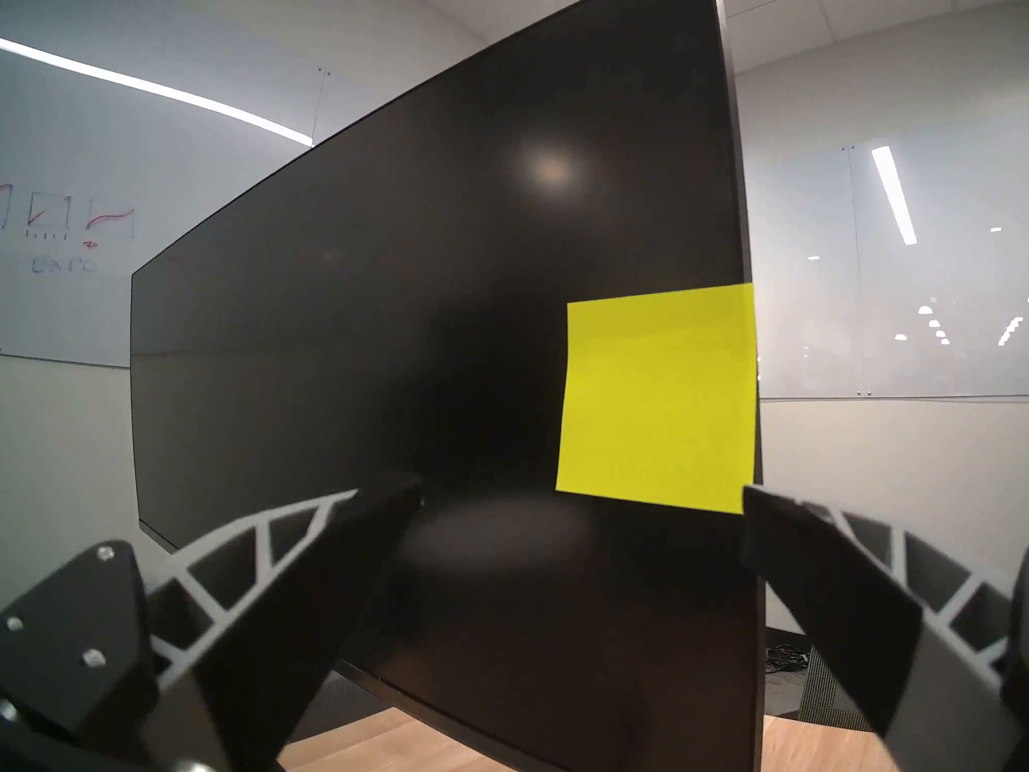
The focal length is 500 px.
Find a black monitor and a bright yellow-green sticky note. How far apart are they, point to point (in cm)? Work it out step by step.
Black monitor: pixel (363, 317), depth ≈ 28.2 cm
Bright yellow-green sticky note: pixel (659, 409), depth ≈ 17.9 cm
Gap in the image plane ≈ 15.8 cm
Depth gap = 28.2 - 17.9 = 10.3 cm
Distance = sqrt(gap in the image plane^2 + depth gap^2) = sqrt(15.8^2 + 10.3^2) = 18.9 cm
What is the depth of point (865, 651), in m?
0.07
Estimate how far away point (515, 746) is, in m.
0.22
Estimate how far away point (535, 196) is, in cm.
21.4
